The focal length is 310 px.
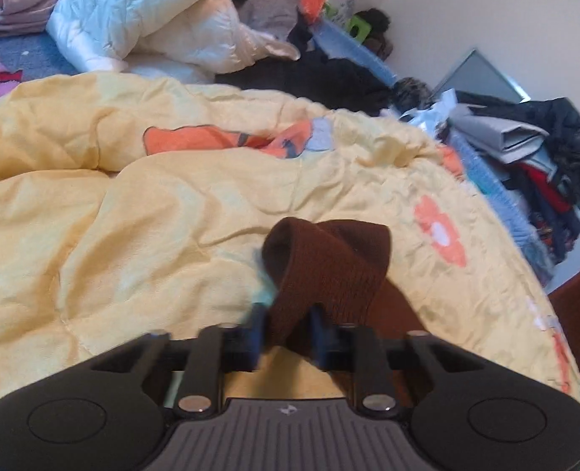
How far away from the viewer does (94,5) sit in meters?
0.202

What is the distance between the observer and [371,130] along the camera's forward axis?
337 mm

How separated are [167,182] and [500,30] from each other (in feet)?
8.507

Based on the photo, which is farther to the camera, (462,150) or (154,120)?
(462,150)

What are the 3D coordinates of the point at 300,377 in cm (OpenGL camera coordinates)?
(0.5, -6.9, -14.2)

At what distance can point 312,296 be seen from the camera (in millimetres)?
145

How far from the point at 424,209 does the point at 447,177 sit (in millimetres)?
156

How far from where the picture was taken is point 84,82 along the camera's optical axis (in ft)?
0.573

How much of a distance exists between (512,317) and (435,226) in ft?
0.557

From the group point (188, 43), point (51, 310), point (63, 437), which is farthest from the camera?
point (188, 43)

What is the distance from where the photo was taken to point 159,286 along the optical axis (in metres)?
0.135

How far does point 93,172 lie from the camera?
0.154 m

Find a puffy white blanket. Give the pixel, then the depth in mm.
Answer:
[145, 15], 219 mm

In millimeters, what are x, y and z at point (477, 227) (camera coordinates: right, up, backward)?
(281, 13, -410)

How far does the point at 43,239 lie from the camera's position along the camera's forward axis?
111mm

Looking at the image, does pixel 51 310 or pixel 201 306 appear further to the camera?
pixel 201 306

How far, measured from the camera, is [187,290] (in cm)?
14.1

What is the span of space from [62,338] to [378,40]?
8.804ft

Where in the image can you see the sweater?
[326, 267]
